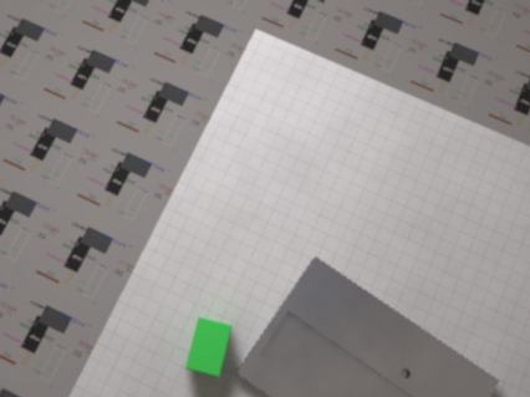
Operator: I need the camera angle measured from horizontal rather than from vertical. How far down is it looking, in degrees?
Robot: 74 degrees
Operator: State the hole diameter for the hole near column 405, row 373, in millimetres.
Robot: 10 mm
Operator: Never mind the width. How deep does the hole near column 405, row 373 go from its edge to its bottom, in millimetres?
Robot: 10 mm
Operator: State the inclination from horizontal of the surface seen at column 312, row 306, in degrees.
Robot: 0 degrees
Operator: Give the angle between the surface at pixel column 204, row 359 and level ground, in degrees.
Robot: 0 degrees
